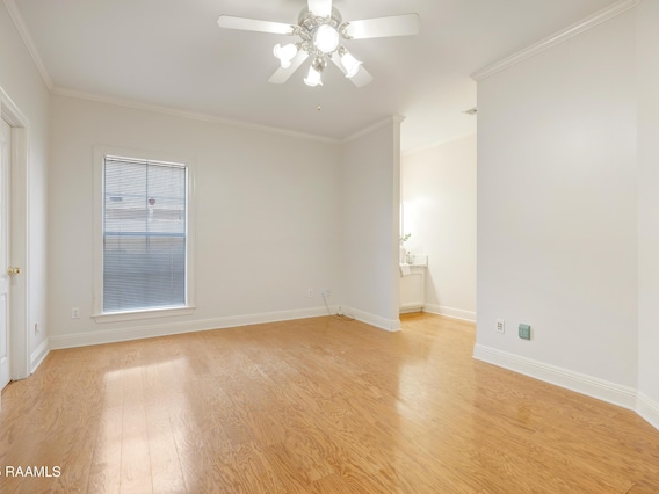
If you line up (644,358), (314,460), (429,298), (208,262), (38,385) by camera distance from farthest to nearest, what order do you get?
(429,298), (208,262), (38,385), (644,358), (314,460)

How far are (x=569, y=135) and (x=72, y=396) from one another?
4.26 meters

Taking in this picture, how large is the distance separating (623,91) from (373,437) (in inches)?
112

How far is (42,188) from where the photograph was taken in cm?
323

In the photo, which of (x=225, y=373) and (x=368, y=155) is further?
(x=368, y=155)

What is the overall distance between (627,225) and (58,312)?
17.1ft

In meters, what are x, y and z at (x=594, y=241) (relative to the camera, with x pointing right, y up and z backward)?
(1.96, 0.04, -2.40)

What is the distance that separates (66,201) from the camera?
3.56 m

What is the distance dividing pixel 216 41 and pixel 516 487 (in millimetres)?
3525

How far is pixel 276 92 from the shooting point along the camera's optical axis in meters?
3.58

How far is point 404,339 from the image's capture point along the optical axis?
3.92 metres

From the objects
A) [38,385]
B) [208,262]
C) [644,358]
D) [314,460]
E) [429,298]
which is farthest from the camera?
[429,298]

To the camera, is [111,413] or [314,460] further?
[111,413]

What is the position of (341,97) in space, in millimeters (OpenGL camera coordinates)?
(140, 1714, -3733)

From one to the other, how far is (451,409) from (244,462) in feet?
4.54

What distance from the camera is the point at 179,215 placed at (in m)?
4.20

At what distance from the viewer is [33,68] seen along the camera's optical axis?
9.50 ft

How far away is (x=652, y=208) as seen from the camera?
81.1 inches

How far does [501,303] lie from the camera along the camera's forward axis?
300 cm

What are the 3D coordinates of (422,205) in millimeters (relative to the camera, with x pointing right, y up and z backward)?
(1629, 720, -5662)

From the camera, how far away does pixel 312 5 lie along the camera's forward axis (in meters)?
1.98

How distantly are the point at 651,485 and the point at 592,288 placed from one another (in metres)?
1.29

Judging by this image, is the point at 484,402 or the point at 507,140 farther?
the point at 507,140
